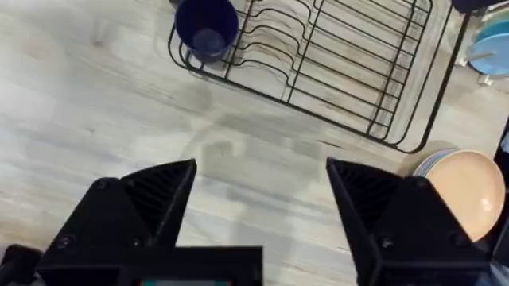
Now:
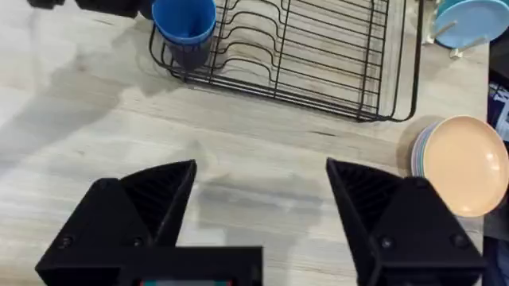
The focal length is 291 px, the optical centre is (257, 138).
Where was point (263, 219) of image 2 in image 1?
[255, 217]
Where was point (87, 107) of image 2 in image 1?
[100, 86]
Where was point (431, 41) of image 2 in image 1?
[463, 64]
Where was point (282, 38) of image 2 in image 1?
[308, 40]
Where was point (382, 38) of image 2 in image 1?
[412, 54]
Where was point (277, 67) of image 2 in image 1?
[296, 71]
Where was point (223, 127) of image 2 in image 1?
[232, 124]
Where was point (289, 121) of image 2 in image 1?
[297, 128]
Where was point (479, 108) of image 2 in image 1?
[492, 141]
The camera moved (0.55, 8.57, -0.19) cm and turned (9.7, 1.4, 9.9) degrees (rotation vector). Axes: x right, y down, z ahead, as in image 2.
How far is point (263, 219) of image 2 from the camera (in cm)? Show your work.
Same point in image 1: (255, 217)
Lens distortion: small
Without the rotation = (255, 217) rotated by (-9.7, -1.4, -9.9) degrees = (266, 272)
Disparity in y = 272 − 219 = 53 px
Pixels from centre = 272 − 138 = 134 px
Depth = (focal length × move down − pixels from centre × move ahead) / disparity = (291 × 8.57 − 134 × (-0.19)) / 53 = (2493.87 − (-25.46)) / 53 = 2519.33 / 53 = 47.5 cm
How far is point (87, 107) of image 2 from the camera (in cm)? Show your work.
Same point in image 1: (100, 86)
Lens distortion: small
Without the rotation = (100, 86) rotated by (-9.7, -1.4, -9.9) degrees = (90, 164)
Disparity in y = 164 − 107 = 57 px
Pixels from centre = 164 − 138 = 26 px
Depth = (focal length × move down − pixels from centre × move ahead) / disparity = (291 × 8.57 − 26 × (-0.19)) / 57 = (2493.87 − (-4.94)) / 57 = 2498.81 / 57 = 43.8 cm
